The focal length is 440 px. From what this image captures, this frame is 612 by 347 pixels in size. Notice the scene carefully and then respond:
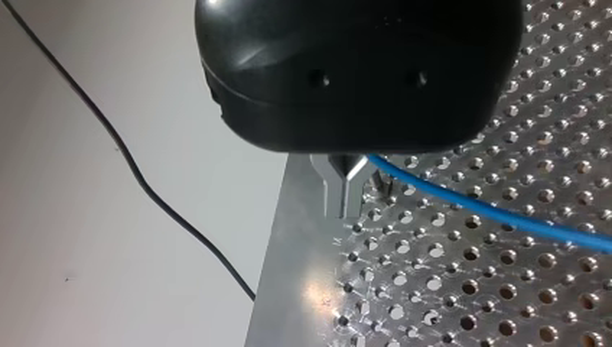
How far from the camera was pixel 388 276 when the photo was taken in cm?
27.1

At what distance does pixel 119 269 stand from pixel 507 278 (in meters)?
1.094

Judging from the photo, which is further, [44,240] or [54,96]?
[54,96]

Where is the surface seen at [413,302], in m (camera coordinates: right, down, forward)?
(0.061, 0.068, 0.260)

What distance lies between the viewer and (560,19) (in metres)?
0.309

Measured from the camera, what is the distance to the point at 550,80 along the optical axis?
0.292 m

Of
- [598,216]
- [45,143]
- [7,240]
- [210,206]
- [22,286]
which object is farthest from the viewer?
[45,143]

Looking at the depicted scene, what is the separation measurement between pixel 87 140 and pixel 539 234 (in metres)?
1.403

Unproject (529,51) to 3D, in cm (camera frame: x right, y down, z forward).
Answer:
(15.2, -9.5, 30.8)

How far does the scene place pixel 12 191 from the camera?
1382 mm

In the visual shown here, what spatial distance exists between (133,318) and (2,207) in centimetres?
65.2

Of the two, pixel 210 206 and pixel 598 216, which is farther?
pixel 210 206

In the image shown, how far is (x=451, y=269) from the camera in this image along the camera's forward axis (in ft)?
0.857

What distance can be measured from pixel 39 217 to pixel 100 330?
43.8cm

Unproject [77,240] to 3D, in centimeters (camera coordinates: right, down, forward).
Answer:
(-64.9, 14.8, 122.3)

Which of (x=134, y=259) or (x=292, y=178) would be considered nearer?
(x=292, y=178)

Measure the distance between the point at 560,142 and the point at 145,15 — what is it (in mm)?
1517

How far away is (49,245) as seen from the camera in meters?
1.246

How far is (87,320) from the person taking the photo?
1113mm

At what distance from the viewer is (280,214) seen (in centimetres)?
31.1

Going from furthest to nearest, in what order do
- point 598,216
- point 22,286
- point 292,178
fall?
point 22,286
point 292,178
point 598,216

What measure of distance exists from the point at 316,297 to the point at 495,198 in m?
0.127

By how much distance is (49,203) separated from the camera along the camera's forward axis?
131.2 cm
